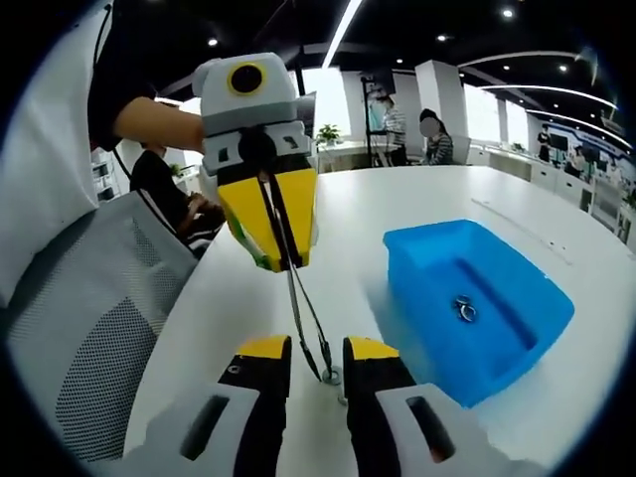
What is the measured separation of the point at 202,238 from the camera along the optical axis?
803 mm

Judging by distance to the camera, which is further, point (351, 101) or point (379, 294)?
point (351, 101)

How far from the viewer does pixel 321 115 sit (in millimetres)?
3808

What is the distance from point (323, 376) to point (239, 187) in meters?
0.133

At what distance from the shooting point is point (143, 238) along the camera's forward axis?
228mm

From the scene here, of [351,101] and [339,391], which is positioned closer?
[339,391]

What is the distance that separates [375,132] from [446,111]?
280.8 cm

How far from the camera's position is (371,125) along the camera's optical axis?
1767 mm

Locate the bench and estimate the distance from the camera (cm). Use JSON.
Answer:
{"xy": [397, 209], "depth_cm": 38.4}

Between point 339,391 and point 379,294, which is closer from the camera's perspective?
point 339,391

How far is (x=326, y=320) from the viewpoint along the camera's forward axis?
0.579ft

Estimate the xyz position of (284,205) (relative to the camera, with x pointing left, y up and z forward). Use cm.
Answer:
(1.5, 1.6, 8.8)

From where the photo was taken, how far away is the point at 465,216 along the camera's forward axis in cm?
32.3

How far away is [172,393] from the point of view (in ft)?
0.349

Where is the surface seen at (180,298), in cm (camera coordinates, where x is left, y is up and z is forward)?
(17.4, -7.0, 21.6)

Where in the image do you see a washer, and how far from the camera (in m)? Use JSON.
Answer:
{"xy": [333, 376], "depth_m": 0.127}

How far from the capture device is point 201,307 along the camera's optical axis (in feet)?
0.663

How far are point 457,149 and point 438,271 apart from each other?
235.1 centimetres

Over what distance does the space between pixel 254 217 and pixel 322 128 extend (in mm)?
3442
